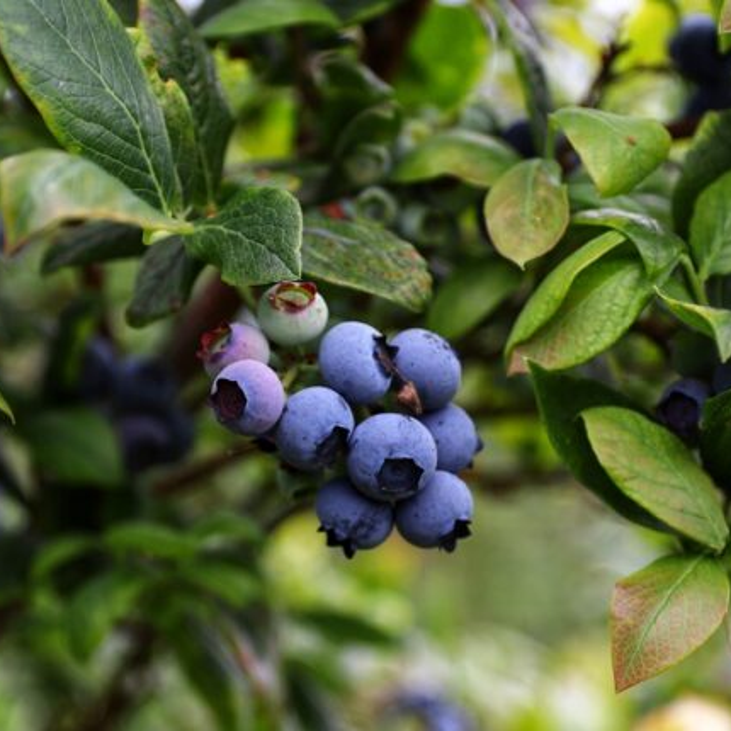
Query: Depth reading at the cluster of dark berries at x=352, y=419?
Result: ~367 mm
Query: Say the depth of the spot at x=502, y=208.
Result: ~399 mm
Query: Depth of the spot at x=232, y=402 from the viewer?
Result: ~360 mm
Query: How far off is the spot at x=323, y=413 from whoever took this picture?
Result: ~361 mm
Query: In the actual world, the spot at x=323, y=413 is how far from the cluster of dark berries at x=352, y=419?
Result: ~8 mm
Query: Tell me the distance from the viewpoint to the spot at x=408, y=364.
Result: ~373 mm
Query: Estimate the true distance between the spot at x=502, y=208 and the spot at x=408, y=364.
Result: ~47 mm
